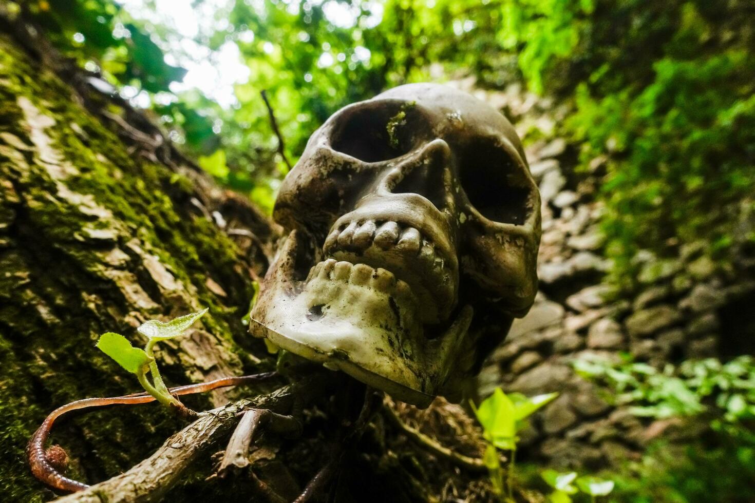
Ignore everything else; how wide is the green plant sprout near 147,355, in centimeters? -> Roughly 5.4 cm
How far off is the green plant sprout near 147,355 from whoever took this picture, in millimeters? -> Roughly 228 mm
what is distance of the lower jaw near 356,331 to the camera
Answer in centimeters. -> Roughly 25.0 cm
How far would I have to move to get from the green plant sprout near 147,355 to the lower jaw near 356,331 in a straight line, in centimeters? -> Roughly 10.1 cm
